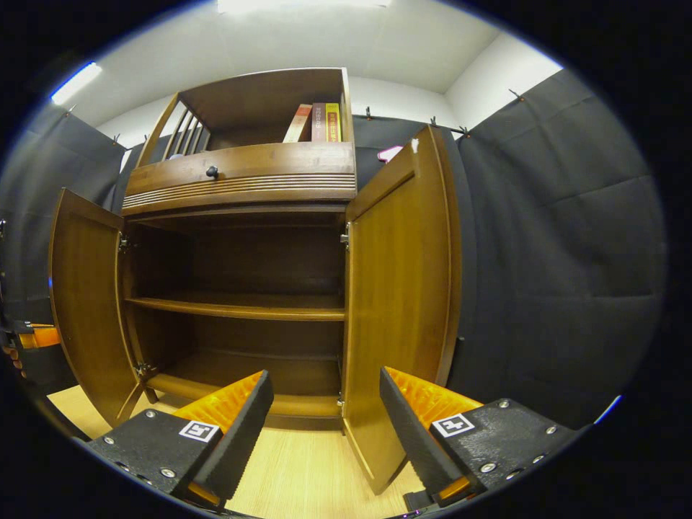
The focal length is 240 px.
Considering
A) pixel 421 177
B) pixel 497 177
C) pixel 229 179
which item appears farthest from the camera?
pixel 497 177

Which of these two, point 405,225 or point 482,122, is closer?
point 405,225

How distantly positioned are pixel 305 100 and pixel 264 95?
6.34 inches

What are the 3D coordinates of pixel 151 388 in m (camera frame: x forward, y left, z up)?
(0.408, 0.582, -0.459)

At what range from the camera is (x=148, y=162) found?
433 mm

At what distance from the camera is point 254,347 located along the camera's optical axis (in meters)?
0.791

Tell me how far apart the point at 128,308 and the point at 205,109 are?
0.895m

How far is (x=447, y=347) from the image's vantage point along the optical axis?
5.57 inches

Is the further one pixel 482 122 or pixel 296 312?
pixel 482 122

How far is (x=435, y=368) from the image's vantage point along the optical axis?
0.472 ft

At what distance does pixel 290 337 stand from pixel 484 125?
1546mm

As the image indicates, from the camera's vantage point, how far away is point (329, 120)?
632mm

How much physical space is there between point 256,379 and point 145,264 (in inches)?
24.89

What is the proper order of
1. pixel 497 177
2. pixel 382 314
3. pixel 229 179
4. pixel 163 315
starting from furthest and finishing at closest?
pixel 497 177 > pixel 163 315 > pixel 229 179 > pixel 382 314

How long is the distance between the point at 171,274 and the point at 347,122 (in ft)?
2.498

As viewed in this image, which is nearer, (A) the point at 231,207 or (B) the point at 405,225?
(B) the point at 405,225

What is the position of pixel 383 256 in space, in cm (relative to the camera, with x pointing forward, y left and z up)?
(27.1, -4.5, 0.3)

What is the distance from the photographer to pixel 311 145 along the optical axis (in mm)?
456

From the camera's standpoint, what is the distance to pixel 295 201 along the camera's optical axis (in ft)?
1.527

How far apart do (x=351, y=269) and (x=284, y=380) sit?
1.624ft

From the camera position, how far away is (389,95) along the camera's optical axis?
151.0 centimetres

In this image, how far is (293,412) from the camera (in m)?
0.452

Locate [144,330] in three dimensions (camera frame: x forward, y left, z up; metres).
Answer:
(0.443, 0.569, -0.232)
